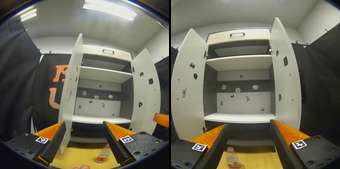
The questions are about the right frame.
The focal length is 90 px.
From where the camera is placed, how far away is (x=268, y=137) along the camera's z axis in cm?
60.6

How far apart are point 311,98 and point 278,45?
3.056 feet

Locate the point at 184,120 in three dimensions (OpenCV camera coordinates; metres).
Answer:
(-0.327, 0.194, 0.283)

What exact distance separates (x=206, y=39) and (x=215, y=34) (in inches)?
3.44

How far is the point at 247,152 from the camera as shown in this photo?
0.489m

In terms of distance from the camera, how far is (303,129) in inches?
35.81

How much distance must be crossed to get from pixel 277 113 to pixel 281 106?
0.291 ft

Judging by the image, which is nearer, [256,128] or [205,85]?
[205,85]

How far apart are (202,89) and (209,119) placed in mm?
237

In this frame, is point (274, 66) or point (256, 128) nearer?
point (274, 66)

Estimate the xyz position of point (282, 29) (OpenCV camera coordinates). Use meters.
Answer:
(0.133, -0.292, 0.323)

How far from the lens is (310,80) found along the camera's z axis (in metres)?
1.015

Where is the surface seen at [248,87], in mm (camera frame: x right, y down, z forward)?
(-65, 30, 827)

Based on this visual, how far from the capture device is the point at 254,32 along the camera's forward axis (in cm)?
58.9

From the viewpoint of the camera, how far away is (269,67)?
0.846m

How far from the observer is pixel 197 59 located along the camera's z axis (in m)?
0.425

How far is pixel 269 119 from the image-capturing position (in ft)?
1.775

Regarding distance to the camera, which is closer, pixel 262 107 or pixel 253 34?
pixel 253 34

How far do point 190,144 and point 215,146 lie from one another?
0.029 m

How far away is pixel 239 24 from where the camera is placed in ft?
5.581

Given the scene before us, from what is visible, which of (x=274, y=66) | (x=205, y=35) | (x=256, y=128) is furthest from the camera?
(x=205, y=35)

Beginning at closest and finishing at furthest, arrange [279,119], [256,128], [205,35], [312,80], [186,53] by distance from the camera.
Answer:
[186,53]
[279,119]
[256,128]
[312,80]
[205,35]

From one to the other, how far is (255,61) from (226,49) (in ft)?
0.945
